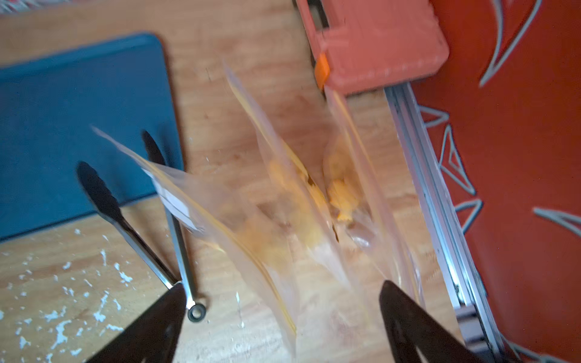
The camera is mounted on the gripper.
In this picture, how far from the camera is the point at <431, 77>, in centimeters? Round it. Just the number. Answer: 34
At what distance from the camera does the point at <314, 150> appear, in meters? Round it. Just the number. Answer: 0.33
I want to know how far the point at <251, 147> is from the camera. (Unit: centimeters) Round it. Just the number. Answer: 33
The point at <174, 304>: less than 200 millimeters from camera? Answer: Yep
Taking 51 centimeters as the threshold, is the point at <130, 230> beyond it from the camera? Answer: Nope
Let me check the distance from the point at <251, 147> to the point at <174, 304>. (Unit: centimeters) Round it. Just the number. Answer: 26
